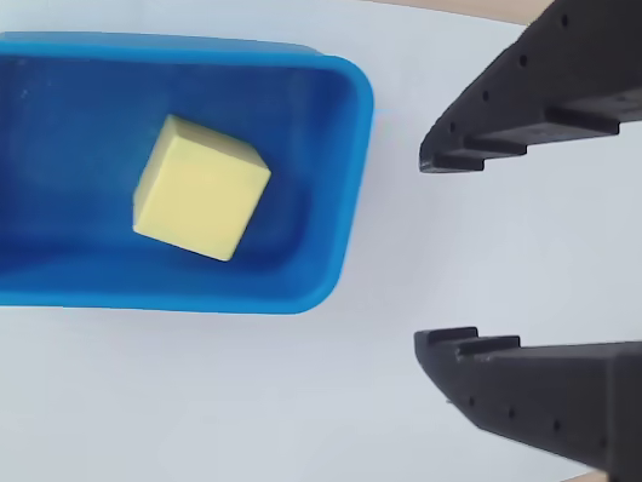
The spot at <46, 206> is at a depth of 0.217 m.
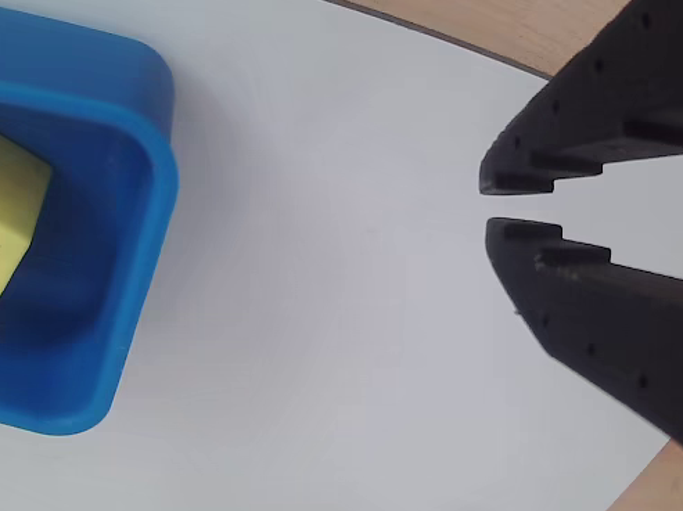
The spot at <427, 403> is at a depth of 0.327 m.
